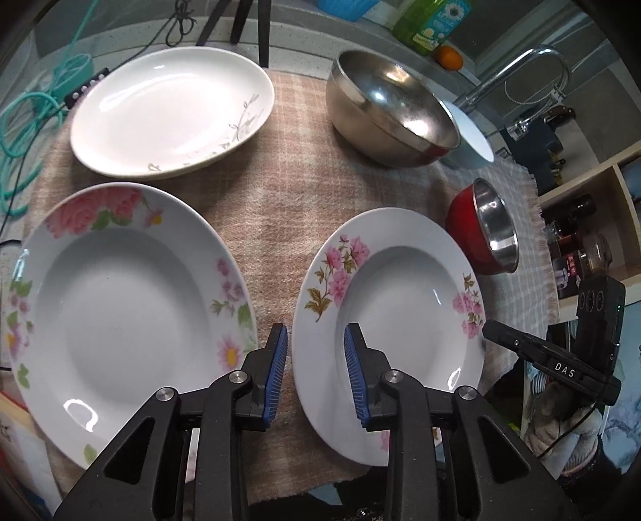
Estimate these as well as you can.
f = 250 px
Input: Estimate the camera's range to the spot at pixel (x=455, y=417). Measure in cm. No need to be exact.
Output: Around 6 cm.
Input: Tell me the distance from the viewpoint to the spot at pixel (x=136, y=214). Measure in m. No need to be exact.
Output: Around 0.11 m.
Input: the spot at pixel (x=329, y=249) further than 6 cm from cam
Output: Yes.
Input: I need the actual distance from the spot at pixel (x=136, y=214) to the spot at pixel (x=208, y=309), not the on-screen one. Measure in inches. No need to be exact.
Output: Around 3 in.
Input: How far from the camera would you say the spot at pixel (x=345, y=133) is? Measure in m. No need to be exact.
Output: Around 0.19 m.
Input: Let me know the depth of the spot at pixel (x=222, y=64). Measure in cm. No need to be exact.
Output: Around 17 cm.
